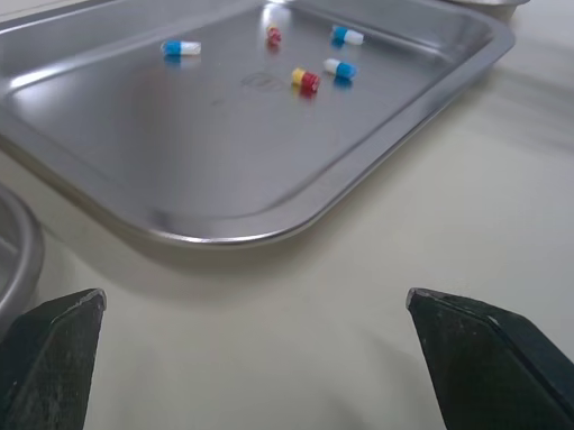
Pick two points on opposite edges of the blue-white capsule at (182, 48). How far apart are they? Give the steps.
Real size ≈ 2.3 cm
Opposite edges: (162, 48), (200, 48)
Apparent size = 200 - 162 = 38 px
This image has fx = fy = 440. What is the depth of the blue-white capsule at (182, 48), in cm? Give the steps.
Distance = focal length · real size / apparent size = 440 · 2.3 / 38 = 26.6 cm
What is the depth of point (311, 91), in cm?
25.1
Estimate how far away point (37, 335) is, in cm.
7.1
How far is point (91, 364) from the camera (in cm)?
9.3
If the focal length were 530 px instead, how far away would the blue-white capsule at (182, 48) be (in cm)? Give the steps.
Distance = focal length · real size / apparent size = 530 · 2.3 / 38 = 32.1 cm
